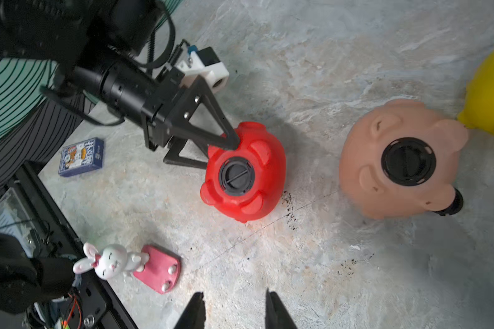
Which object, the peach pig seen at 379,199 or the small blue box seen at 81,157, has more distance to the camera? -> the small blue box
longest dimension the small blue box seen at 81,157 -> 9.9 centimeters
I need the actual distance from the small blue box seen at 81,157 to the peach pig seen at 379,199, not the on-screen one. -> 50.7 centimeters
